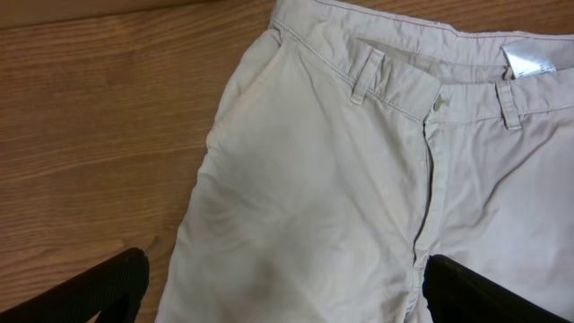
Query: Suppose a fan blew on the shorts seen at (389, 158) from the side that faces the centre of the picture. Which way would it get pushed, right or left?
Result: right
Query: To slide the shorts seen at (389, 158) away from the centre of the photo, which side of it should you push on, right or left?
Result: left
